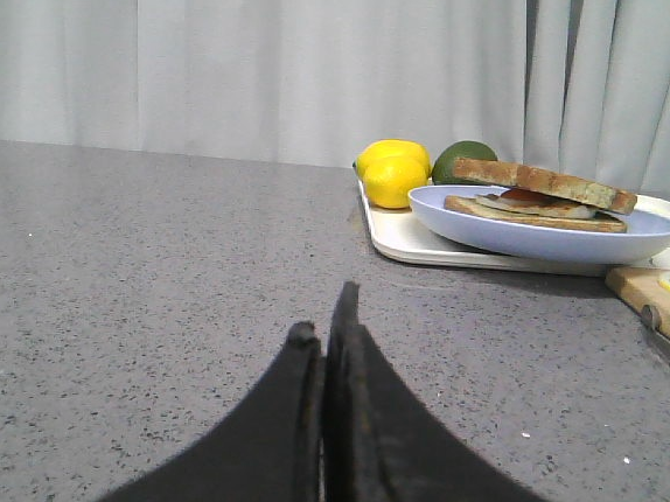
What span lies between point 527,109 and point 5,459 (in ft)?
2.383

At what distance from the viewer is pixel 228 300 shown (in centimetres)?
37.5

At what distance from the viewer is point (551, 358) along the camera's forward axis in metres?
0.342

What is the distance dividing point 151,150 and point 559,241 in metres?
0.559

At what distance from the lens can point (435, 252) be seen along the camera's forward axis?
45.5cm

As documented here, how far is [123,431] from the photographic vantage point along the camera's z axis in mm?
254

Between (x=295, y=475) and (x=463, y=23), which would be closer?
(x=295, y=475)

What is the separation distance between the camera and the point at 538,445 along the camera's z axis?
26.8 cm

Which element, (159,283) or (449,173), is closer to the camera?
(159,283)

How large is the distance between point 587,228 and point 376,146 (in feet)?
0.841

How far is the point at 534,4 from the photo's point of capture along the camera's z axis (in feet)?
2.399

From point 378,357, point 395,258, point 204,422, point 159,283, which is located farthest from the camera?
point 395,258

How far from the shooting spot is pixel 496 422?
0.282 metres

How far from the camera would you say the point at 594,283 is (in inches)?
18.14

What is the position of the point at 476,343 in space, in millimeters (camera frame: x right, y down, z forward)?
(86, 56, 351)

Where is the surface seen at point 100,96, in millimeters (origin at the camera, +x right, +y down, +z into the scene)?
(-304, -201, 743)

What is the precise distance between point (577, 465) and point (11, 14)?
777 mm

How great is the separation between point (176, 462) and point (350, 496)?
0.023 metres

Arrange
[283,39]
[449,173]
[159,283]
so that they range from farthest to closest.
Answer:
[283,39] → [449,173] → [159,283]

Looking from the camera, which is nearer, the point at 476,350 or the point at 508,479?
the point at 508,479

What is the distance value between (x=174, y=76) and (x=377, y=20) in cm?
27.1

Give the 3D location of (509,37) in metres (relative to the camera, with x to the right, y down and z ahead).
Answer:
(0.224, -0.273, 0.731)

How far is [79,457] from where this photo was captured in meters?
0.235
